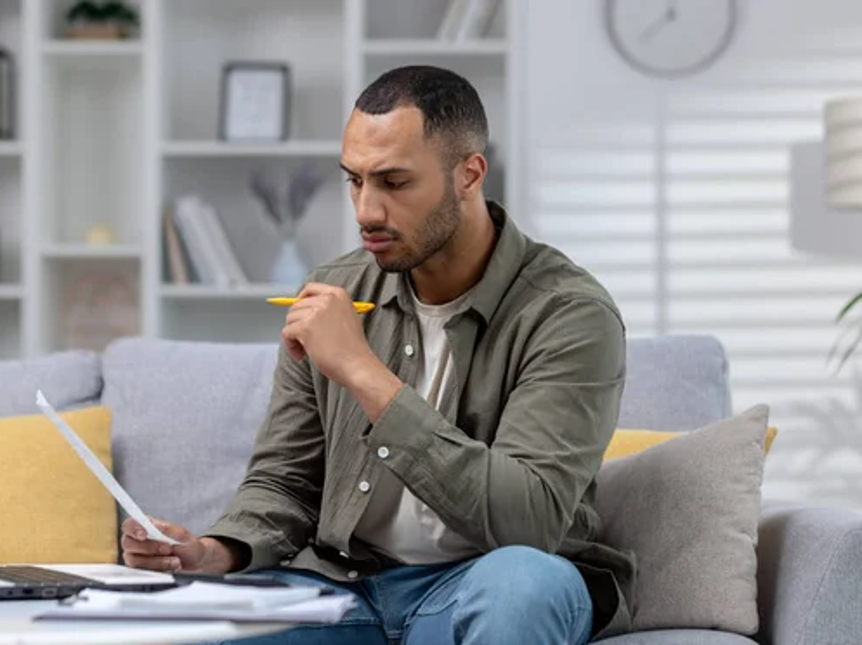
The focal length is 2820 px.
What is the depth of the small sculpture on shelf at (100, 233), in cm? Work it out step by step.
Edges: (84, 236), (116, 236)
Real size ≈ 9.1 cm
Size in the image = 116 - 84 = 32 px
Distance = focal length × real size / size in the image = 2820 × 9.1 / 32 = 801.9 cm
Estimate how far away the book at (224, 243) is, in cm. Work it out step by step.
Edges: (201, 201), (241, 285)
Real size ≈ 25.1 cm
Size in the image = √((241 - 201)² + (285 - 201)²) = 93 px
Distance = focal length × real size / size in the image = 2820 × 25.1 / 93 = 761.1 cm
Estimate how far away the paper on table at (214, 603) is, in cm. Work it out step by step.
Edges: (61, 603), (353, 607)
Real size ≈ 25.1 cm
Size in the image = √((353 - 61)² + (607 - 603)²) = 292 px
Distance = focal length × real size / size in the image = 2820 × 25.1 / 292 = 242.4 cm
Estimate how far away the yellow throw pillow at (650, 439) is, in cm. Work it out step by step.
Edges: (608, 445), (775, 439)
Real size ≈ 26.4 cm
Size in the image = √((775 - 608)² + (445 - 439)²) = 167 px
Distance = focal length × real size / size in the image = 2820 × 26.4 / 167 = 445.8 cm
